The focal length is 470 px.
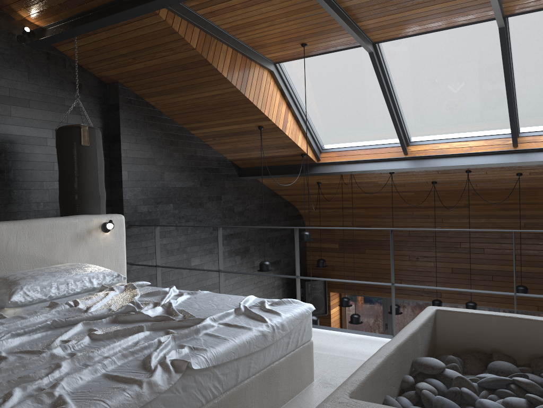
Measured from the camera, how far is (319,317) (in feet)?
31.2

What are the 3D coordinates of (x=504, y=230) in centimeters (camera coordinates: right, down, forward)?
(175, 21, 353)

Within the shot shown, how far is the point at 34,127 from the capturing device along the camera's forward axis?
489 centimetres

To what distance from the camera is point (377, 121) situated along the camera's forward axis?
6294 millimetres

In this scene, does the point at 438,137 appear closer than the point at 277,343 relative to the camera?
No

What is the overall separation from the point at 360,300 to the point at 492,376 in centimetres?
759

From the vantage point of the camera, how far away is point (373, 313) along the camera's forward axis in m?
9.39

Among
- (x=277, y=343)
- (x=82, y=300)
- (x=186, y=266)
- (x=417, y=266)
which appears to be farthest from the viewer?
(x=417, y=266)

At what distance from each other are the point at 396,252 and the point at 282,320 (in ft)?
22.0

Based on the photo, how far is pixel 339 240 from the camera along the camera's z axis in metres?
9.22

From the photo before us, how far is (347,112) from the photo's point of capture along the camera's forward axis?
20.8 feet

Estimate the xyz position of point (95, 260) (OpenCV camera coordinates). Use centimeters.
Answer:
(-139, 45, 371)

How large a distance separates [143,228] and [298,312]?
387cm

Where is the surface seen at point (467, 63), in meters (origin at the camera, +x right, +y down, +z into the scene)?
(2.16, -1.53, 5.18)

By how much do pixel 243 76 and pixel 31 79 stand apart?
2237mm

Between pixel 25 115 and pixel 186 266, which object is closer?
pixel 25 115

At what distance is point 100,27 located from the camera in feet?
14.2

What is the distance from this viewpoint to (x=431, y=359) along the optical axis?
2.14 metres

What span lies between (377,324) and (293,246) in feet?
7.58

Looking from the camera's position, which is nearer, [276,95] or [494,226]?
[276,95]

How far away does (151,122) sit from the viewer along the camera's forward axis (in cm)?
605

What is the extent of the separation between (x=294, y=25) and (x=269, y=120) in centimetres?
135

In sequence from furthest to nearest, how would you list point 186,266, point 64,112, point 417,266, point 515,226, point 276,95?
point 417,266
point 515,226
point 186,266
point 276,95
point 64,112
